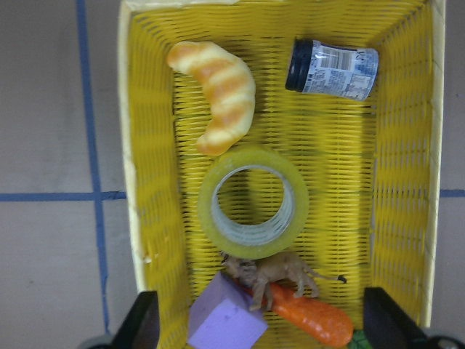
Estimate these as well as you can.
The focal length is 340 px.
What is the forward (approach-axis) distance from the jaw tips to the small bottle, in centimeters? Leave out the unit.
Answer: 15.5
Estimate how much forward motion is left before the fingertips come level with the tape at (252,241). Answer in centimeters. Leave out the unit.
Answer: 17.9
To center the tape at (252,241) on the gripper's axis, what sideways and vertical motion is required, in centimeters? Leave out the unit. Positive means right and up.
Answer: 0.5, -2.8
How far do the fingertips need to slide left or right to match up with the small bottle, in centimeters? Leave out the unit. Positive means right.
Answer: 6.5
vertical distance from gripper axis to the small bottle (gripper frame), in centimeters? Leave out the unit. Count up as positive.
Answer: 13.8
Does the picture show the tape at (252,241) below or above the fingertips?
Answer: above
